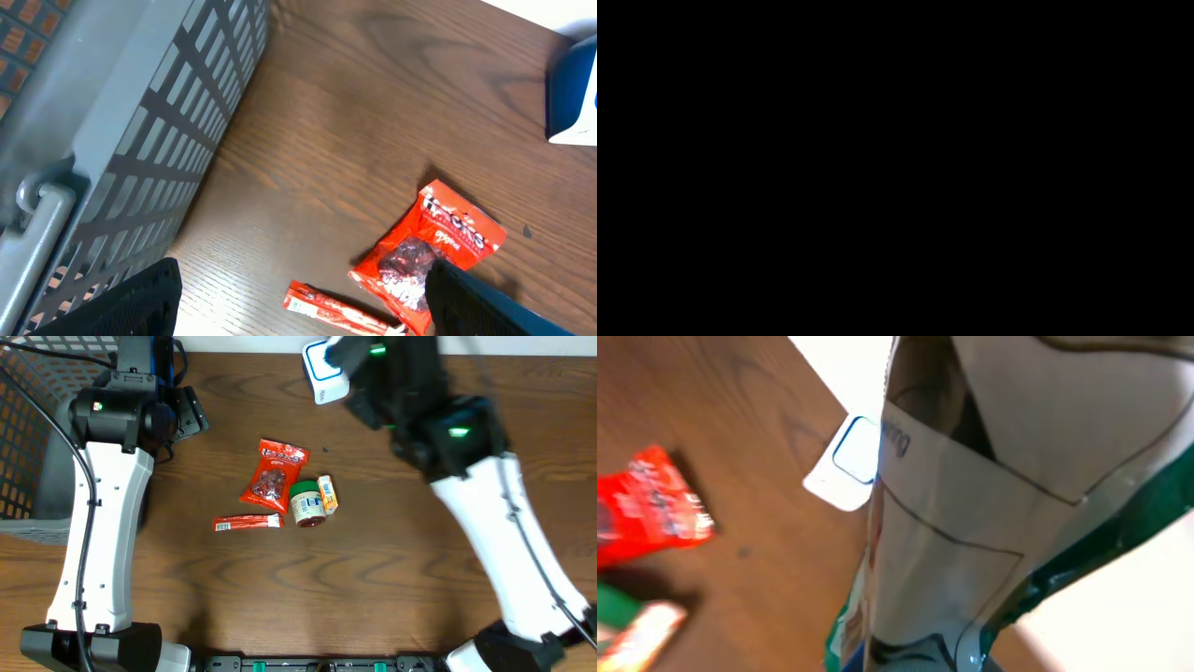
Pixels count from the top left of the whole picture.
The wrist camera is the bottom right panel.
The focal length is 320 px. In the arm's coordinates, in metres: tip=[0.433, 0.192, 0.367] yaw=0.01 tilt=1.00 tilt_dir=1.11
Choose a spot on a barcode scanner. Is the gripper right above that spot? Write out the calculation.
Barcode scanner: at (857, 452)
Going straight down, the gripper lands at: (729, 625)
Error right in the image ≈ 0.104 m
Error up in the image ≈ 0.230 m
Image right, in the arm's axes = (cos(yaw), sin(yaw)) = (cos(0.01), sin(0.01)) = (1.000, 0.010)
Image up, in the arm's axes = (-sin(yaw), cos(yaw)) = (-0.010, 1.000)
Move = error right × image right + error up × image up = 0.104 × (1.000, 0.010) + 0.230 × (-0.010, 1.000) = (0.102, 0.231) m
Goal = tip + move = (0.433, 0.192) + (0.102, 0.231) = (0.535, 0.423) m
Length of the move = √(0.102² + 0.231²) = 0.253 m
Lined up (within 0.02 m)? 0.253 ≥ 0.02, so no
